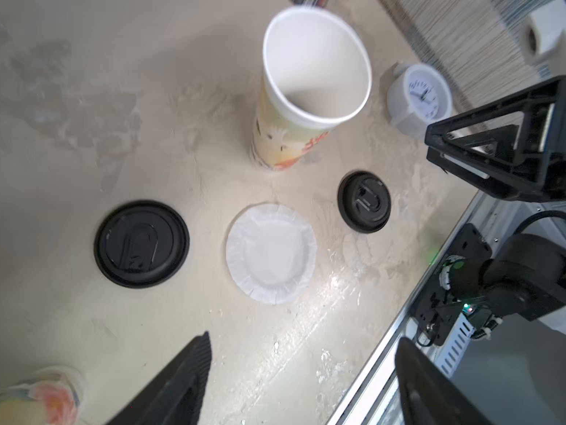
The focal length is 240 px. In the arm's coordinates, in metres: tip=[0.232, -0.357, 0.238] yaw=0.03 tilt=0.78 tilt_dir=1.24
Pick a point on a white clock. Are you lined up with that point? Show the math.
White clock: at (419, 99)
Going straight down, the gripper lands at: (245, 302)
Offset right in the image ~ 0.270 m
Offset up in the image ~ 0.300 m
Image right, in the arm's axes = (cos(yaw), sin(yaw)) = (cos(0.03), sin(0.03)) = (1.000, 0.030)
Image up, in the arm's axes = (-sin(yaw), cos(yaw)) = (-0.030, 1.000)
Move = offset right * image right + offset up * image up = 0.270 * (1.000, 0.030) + 0.300 * (-0.030, 1.000) = (0.261, 0.308) m
Target = tip + move = (0.232, -0.357) + (0.261, 0.308) = (0.493, -0.049) m
Distance to move = sqrt(0.261**2 + 0.308**2) = 0.404 m
Lined up (within 0.02 m)? 0.404 >= 0.02, so no
